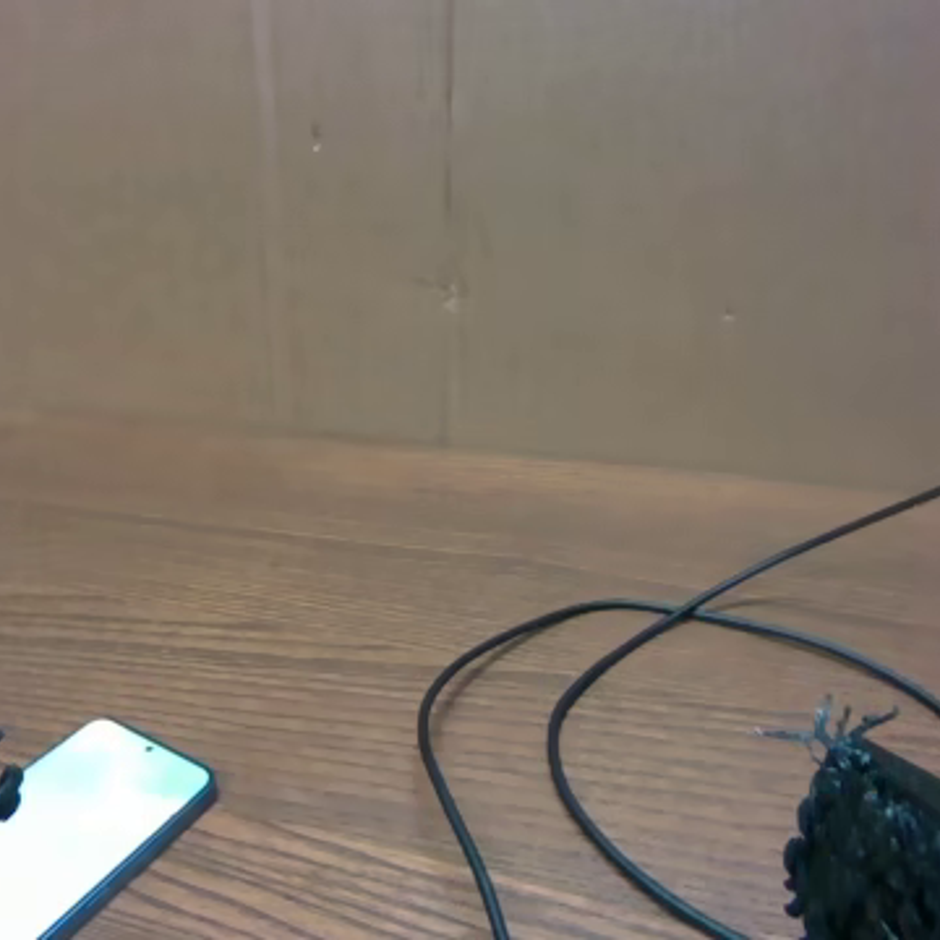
Input: How should the TCP move, along its own three axes, to reach the phone?
(A) left: 11.8 centimetres, then down: 18.8 centimetres, then forward: 18.0 centimetres (B) left: 11.8 centimetres, then up: 18.8 centimetres, then forward: 18.0 centimetres (C) right: 11.8 centimetres, then up: 18.8 centimetres, then forward: 18.0 centimetres (D) right: 11.8 centimetres, then down: 18.8 centimetres, then forward: 18.0 centimetres
Output: A
